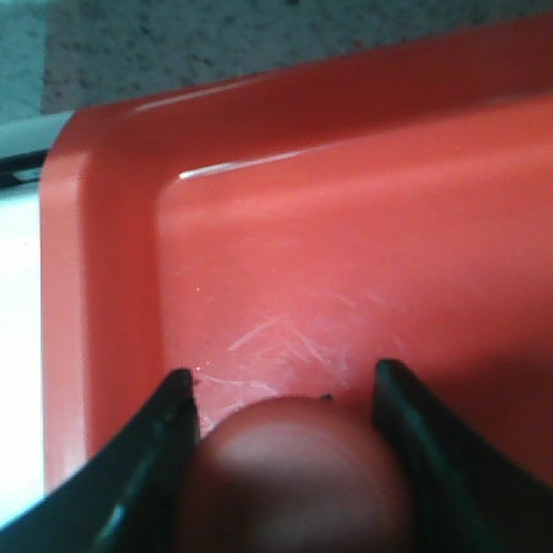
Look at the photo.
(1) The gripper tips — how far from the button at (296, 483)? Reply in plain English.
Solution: The gap between the jaw tips and the button at (296, 483) is about 2.4 centimeters.
